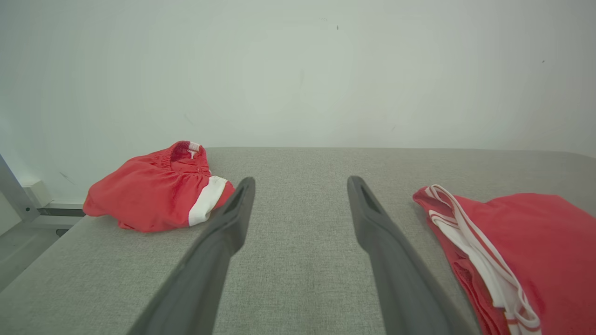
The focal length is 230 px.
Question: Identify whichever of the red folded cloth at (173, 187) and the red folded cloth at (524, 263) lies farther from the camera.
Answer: The red folded cloth at (173, 187) lies farther out.

